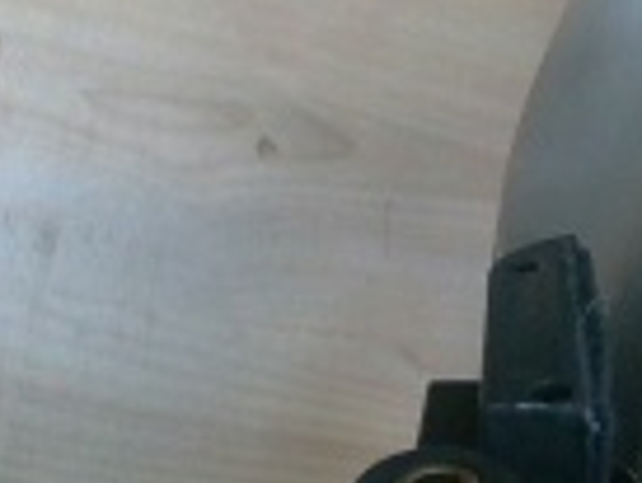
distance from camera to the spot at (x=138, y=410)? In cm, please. Approx. 22.0 cm.
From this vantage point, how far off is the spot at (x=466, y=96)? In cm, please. Approx. 26.8 cm.
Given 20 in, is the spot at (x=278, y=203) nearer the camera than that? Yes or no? Yes.
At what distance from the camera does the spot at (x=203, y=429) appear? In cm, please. Approx. 22.2 cm.
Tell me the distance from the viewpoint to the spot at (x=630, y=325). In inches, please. Approx. 4.3 in.
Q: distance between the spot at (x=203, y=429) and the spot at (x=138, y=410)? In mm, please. Approx. 14 mm.
